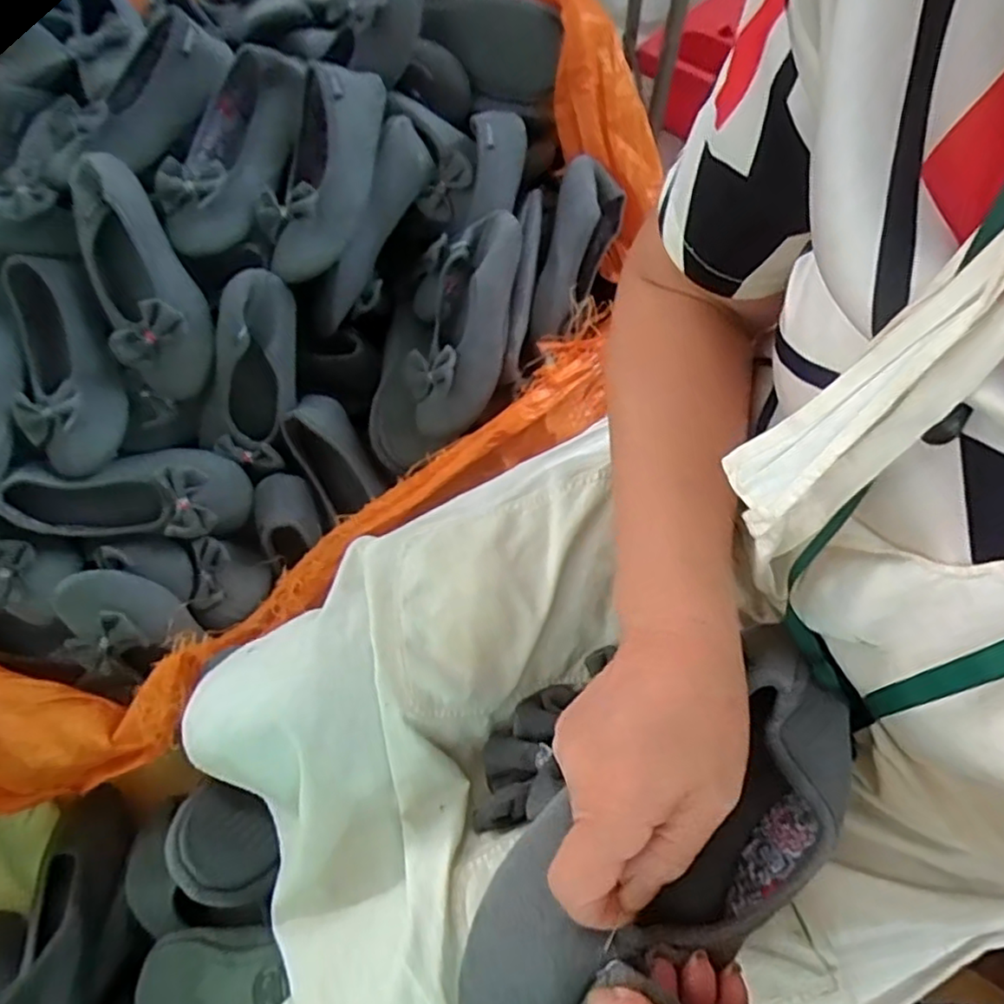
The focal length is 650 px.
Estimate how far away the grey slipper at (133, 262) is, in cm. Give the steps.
Opposite edges: (98, 151), (177, 403)
Actual size across the line of sight ≈ 26.5 cm
Apparent size = √((177 - 98)² + (403 - 151)²) = 264 px
Distance from the camera = focal length × actual size / apparent size = 650 × 26.5 / 264 = 65.2 cm
